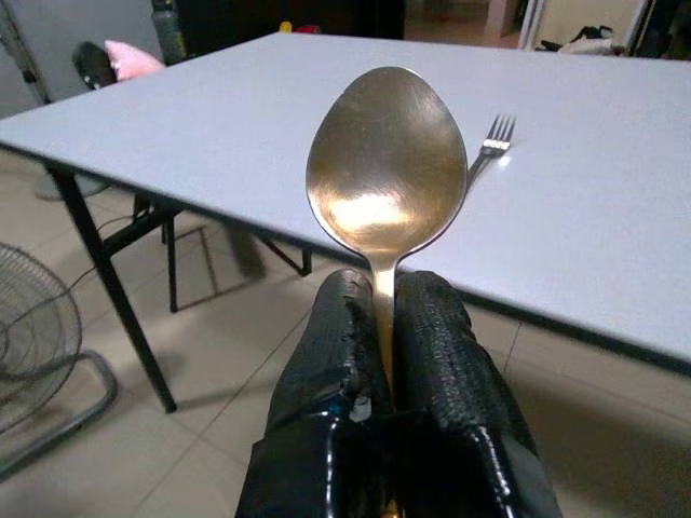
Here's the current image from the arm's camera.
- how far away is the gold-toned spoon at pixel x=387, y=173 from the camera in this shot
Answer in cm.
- 11.5 cm.
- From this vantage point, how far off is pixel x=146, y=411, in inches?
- 35.2 in.
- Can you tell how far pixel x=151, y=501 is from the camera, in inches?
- 30.6 in.
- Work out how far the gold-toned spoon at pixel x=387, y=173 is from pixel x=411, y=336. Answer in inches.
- 2.2 in.
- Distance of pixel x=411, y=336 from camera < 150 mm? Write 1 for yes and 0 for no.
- 1
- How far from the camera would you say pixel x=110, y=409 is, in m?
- 0.899 m.
